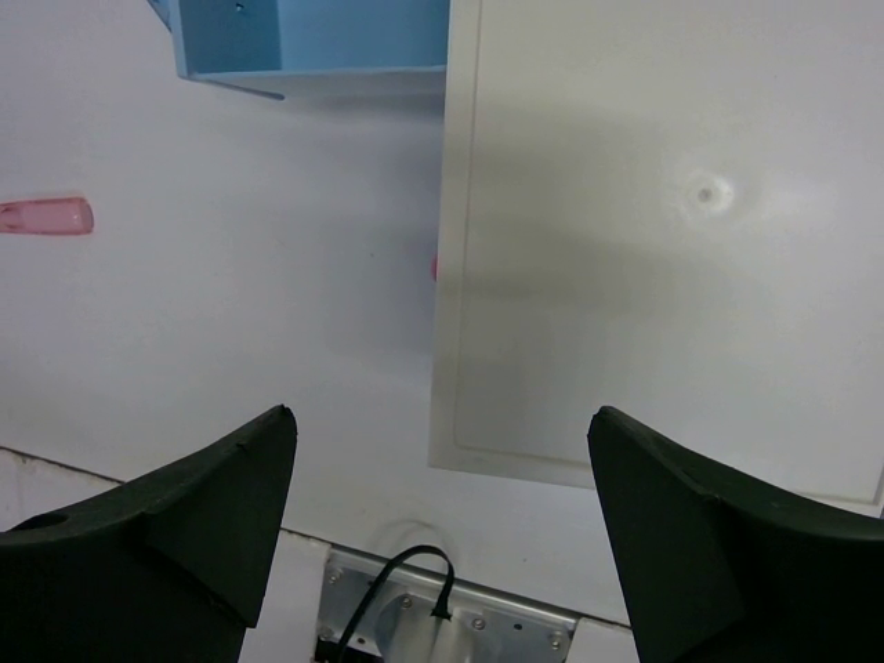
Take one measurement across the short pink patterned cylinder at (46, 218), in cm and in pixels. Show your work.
True size ≈ 2.5 cm
Edge pixels: (46, 199), (46, 234)
Size in pixels = 234 - 199 = 35 px
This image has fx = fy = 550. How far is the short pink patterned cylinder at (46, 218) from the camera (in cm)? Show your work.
Depth = focal length * true size / size in pixels = 550 * 2.5 / 35 = 39.3 cm
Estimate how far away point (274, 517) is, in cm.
12.9
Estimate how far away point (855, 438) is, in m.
0.193
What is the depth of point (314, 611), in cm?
45.9
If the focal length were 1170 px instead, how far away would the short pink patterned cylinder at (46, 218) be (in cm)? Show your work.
Depth = focal length * true size / size in pixels = 1170 * 2.5 / 35 = 83.6 cm
